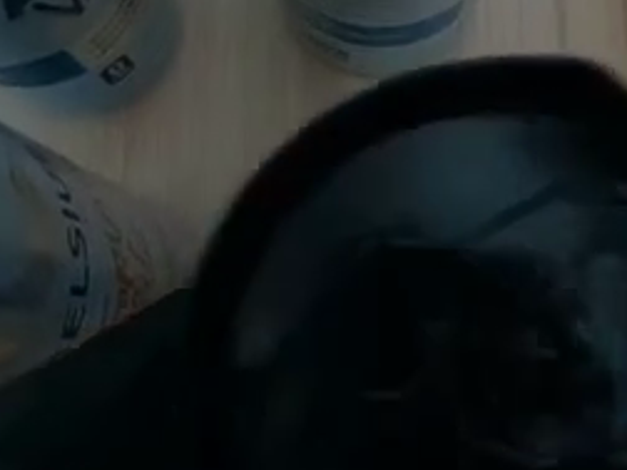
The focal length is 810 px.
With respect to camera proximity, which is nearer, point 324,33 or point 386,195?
point 386,195

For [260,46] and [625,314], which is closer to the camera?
[625,314]

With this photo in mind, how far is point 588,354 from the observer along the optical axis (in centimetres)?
7.9

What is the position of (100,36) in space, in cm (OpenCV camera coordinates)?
(-4.7, -4.5, 18.7)

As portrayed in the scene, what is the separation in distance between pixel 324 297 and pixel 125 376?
22 mm

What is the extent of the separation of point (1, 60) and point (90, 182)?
1.86 inches

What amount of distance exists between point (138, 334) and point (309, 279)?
1.8 cm

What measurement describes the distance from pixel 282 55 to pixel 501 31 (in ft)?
0.286

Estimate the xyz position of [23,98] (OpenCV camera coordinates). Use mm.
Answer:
(-71, -34, 210)

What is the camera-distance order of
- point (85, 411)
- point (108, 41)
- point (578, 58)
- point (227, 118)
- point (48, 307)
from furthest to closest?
point (578, 58), point (227, 118), point (108, 41), point (48, 307), point (85, 411)

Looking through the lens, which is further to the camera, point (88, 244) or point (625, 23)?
point (625, 23)

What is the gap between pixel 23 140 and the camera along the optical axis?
12.8 cm

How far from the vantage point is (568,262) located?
8.0cm

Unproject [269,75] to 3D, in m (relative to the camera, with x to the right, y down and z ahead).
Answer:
(-0.012, -0.045, 0.228)

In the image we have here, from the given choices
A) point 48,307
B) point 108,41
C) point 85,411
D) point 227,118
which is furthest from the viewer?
point 227,118

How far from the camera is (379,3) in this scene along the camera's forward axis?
0.531 feet

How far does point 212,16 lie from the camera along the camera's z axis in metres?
0.231

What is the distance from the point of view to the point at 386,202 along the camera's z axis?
3.34 inches

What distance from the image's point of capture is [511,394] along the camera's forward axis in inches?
3.19

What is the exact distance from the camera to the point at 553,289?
80mm

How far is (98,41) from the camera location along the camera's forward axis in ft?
0.616

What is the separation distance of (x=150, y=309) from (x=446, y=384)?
0.112 ft

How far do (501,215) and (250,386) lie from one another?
0.105ft
